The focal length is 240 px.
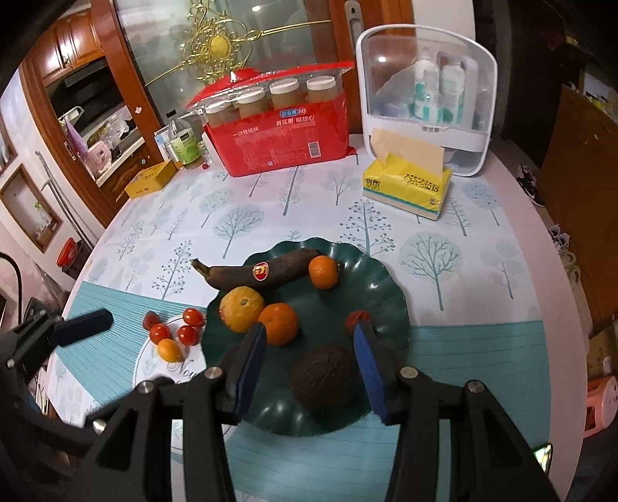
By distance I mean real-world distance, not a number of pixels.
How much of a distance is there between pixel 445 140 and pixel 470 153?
0.074 metres

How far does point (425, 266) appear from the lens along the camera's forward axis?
292mm

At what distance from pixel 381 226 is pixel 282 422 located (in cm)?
29.6

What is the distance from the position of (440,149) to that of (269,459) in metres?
0.505

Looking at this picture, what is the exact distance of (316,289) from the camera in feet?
0.964

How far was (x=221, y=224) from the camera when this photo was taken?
41.5 cm

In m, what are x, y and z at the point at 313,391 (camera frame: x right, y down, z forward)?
(0.002, 0.108, 0.181)

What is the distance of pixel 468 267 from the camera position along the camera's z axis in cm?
27.7

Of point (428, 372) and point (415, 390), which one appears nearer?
point (415, 390)

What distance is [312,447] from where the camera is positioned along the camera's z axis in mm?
191

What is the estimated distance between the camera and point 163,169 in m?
0.572

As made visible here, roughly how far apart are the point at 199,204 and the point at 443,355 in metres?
0.528

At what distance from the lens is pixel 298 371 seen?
0.197 m

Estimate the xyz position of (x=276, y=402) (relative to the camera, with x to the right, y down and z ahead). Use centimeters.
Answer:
(-3.5, 14.5, 21.8)

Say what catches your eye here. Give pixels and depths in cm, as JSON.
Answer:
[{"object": "green plate", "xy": [390, 293], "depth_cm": 25.5}, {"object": "kumquat", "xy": [169, 350], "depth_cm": 25.5}, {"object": "white plate", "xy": [155, 367], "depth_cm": 26.8}]

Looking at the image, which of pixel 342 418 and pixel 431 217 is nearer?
pixel 342 418

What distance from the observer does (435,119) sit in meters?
0.309
